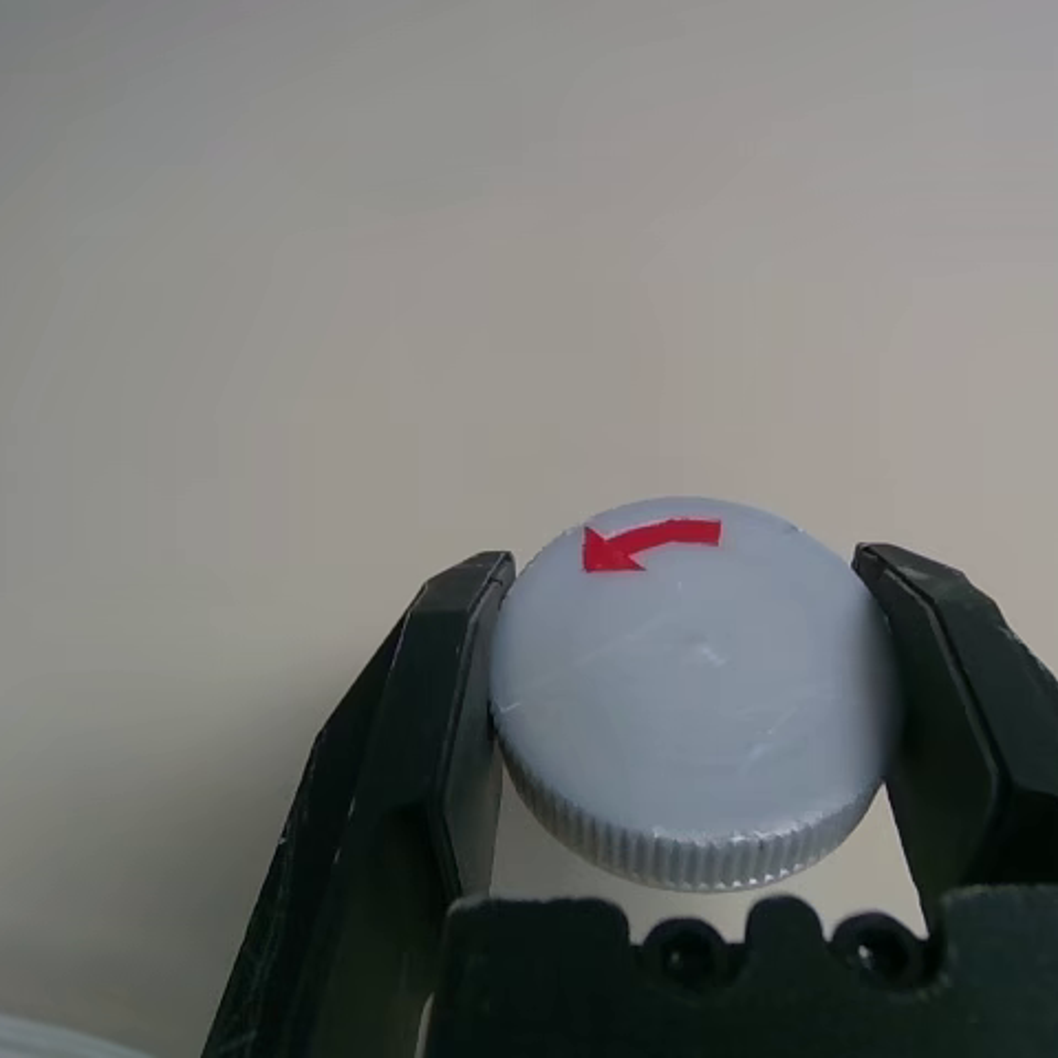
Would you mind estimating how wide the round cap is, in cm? 4.7 centimetres
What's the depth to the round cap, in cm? 9.8 centimetres
